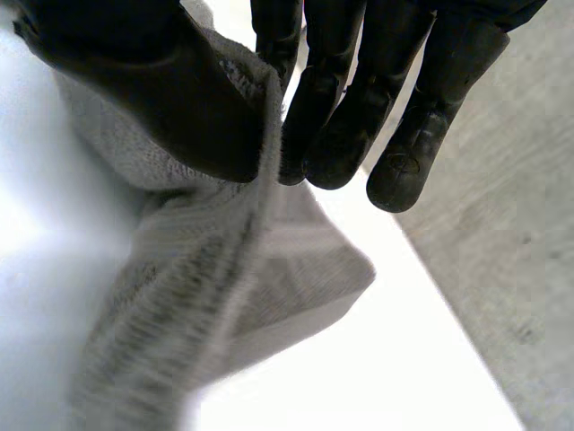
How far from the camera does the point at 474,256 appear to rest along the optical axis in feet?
1.85

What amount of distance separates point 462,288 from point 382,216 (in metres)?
0.17

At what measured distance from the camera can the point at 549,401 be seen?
482mm

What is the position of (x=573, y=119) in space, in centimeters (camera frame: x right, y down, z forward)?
(42.0, -13.4, 50.7)

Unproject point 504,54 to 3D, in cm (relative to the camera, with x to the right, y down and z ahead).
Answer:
(36.3, -26.0, 57.6)

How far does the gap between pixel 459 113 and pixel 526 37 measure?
14.5 cm

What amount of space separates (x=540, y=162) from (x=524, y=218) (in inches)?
3.46

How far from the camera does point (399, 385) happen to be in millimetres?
338

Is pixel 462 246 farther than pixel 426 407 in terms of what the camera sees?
Yes

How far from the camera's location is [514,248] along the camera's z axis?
0.53 metres

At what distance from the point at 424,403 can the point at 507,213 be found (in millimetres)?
342

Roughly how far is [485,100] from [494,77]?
0.04m

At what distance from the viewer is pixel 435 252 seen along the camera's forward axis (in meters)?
0.60

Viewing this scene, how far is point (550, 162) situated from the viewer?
0.52m

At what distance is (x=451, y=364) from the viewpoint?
45.0cm

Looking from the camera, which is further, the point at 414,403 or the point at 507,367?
the point at 507,367

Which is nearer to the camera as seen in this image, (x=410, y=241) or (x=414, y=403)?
(x=414, y=403)

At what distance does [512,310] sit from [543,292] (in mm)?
48

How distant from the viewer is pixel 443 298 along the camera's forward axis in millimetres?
577

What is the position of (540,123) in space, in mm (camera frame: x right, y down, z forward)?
(390, -135, 532)

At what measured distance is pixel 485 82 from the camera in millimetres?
588
